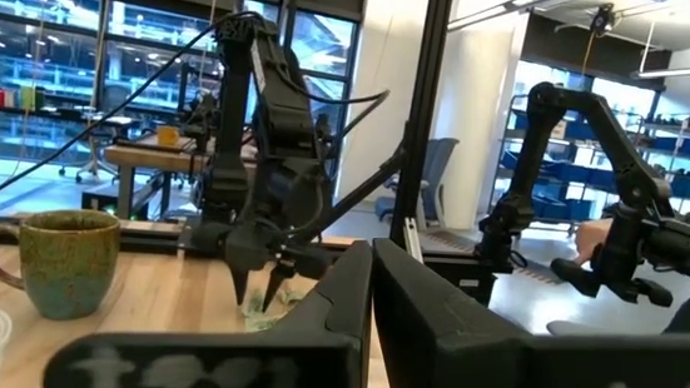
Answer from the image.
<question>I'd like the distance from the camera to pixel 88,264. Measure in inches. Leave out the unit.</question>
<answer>18.9</answer>
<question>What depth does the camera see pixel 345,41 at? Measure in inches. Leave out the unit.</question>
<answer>187.5</answer>
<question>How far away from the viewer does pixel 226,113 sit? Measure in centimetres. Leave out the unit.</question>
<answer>67.5</answer>
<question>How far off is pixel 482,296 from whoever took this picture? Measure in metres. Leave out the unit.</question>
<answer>0.941</answer>
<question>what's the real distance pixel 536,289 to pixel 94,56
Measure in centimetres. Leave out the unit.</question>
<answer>495.8</answer>
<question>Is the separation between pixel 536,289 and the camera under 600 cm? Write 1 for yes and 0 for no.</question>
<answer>1</answer>
